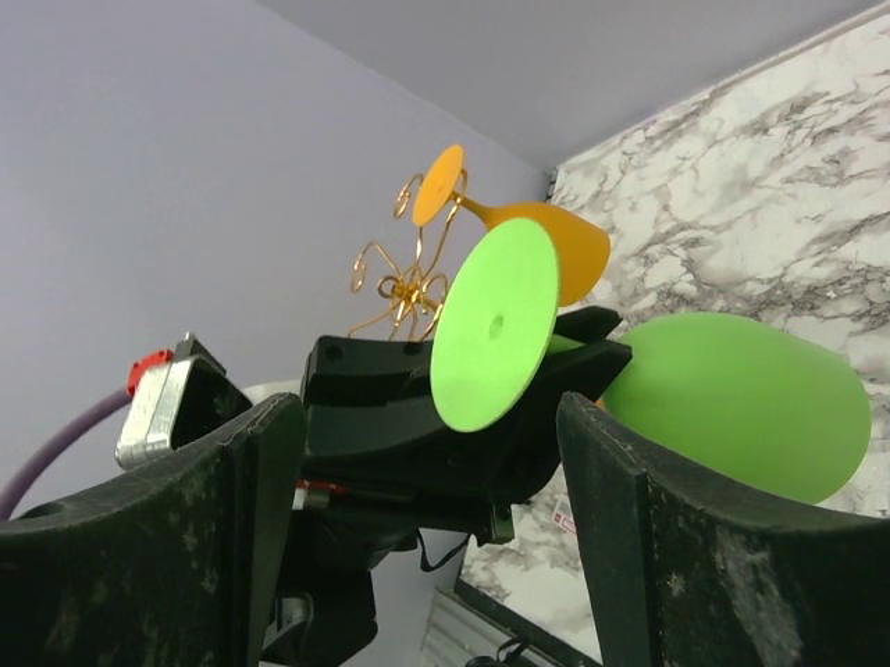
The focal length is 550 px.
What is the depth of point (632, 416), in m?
0.21
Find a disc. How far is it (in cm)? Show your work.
Position in the image: (498, 313)
Edges: (460, 431), (531, 219)
Apparent size = √((531 - 460)² + (431 - 219)²) = 224 px
True size ≈ 7.5 cm
Depth = focal length · true size / apparent size = 550 · 7.5 / 224 = 18.4 cm
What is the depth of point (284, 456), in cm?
13.0
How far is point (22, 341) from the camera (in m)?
0.60
